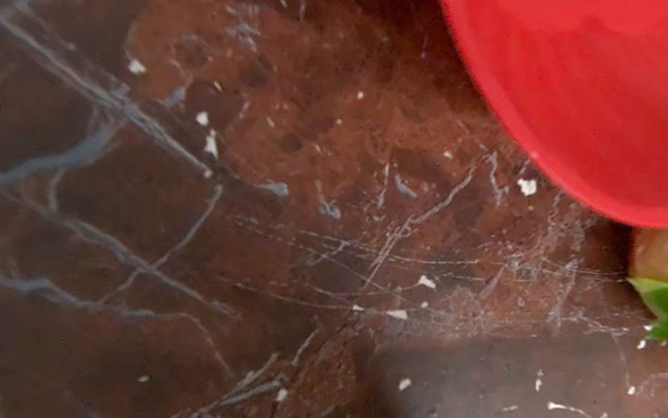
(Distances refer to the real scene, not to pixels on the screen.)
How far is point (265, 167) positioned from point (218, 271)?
25mm

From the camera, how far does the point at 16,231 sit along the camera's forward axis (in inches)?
4.48

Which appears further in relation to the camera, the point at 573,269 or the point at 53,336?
the point at 573,269

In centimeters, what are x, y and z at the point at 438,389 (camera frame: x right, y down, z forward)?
(2.9, 4.6, 12.7)

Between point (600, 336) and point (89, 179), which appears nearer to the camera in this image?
point (89, 179)

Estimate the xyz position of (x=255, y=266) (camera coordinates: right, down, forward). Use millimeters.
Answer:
(-17, 13, 121)

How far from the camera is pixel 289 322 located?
121 millimetres

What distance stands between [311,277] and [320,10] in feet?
0.21

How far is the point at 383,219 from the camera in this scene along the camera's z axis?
12.8 cm

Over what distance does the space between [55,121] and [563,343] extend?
0.14 metres

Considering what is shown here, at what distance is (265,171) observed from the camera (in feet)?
0.41

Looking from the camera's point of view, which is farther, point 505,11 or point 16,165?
point 505,11

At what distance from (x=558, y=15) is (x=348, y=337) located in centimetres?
11.1

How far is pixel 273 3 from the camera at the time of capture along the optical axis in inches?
5.07

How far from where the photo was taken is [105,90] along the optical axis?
12.0 cm

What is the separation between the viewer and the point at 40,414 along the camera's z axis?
11.1 centimetres

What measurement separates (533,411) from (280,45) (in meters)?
0.12

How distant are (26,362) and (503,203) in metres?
0.12

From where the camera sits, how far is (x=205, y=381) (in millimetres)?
117

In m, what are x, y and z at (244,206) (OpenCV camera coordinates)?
(-0.019, 0.000, 0.122)

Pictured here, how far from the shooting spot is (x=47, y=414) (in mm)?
111
